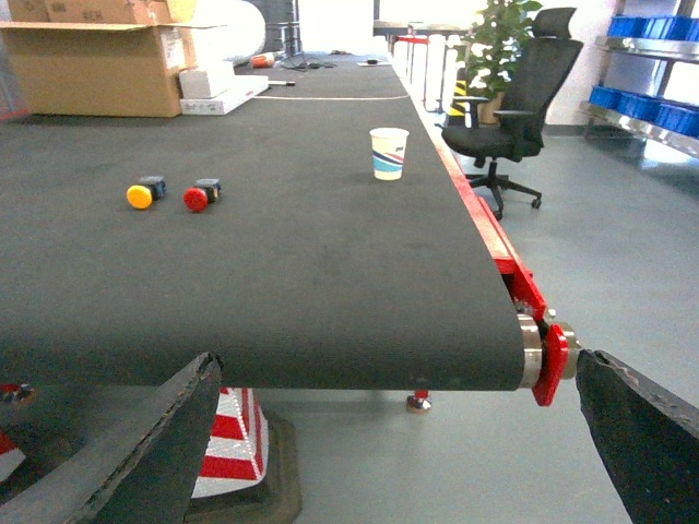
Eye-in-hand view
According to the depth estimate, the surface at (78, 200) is 778 millimetres from the camera.
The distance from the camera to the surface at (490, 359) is 481 millimetres.
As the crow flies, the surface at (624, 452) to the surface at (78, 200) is 899 millimetres.
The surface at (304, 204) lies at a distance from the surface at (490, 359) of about 430 millimetres.
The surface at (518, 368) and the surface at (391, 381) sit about 140 millimetres from each other.
